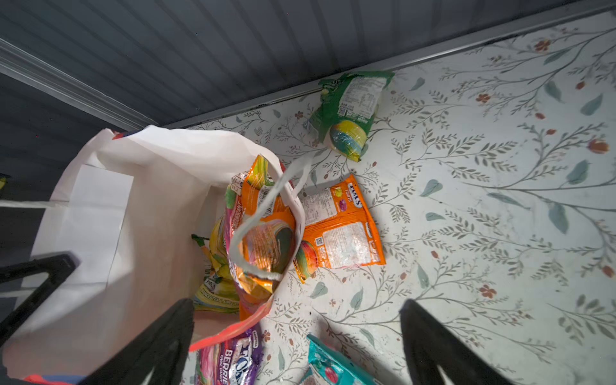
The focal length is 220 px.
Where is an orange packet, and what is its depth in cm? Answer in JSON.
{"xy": [340, 229], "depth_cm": 32.6}
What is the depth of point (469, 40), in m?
0.34
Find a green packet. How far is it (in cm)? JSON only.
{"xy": [349, 113], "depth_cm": 35.0}
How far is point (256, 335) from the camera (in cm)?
35.9
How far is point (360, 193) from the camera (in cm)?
34.3
